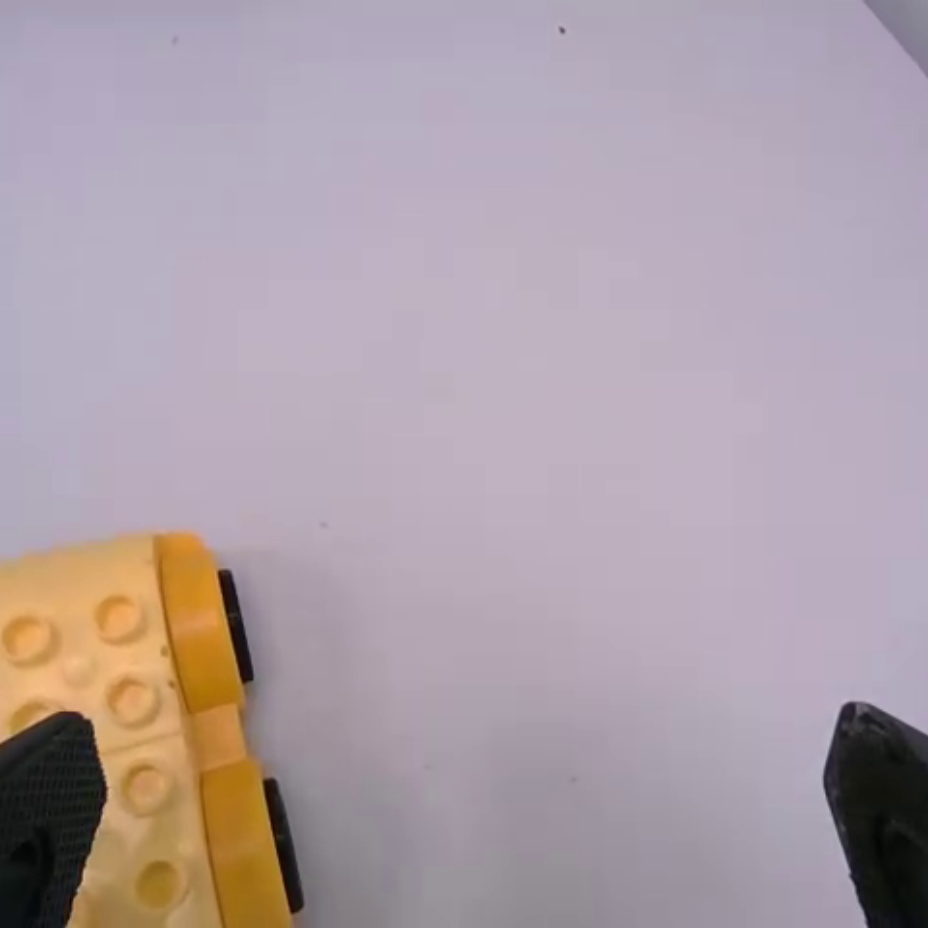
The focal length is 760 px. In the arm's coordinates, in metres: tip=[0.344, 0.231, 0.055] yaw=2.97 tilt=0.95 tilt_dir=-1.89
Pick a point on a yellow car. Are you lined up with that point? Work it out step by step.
Yellow car: at (134, 640)
Where the gripper would land if lowered straight down: (382, 806)
Gap right in the picture: about -0.052 m
Gap up in the picture: about 0.025 m
Picture right, in the arm's axes = (cos(yaw), sin(yaw)) = (cos(2.97), sin(2.97)) = (-0.985, 0.171)
Picture up, in the arm's axes = (-sin(yaw), cos(yaw)) = (-0.171, -0.985)
Move = gap right * picture right + gap up * picture up = -0.052 * (-0.985, 0.171) + 0.025 * (-0.171, -0.985) = (0.047, -0.034) m
Target = tip + move = (0.344, 0.231) + (0.047, -0.034) = (0.391, 0.197) m
Distance to move = sqrt(0.047^2 + (-0.034)^2) = 0.058 m
Lined up (within 0.02 m)? 0.058 >= 0.02, so no
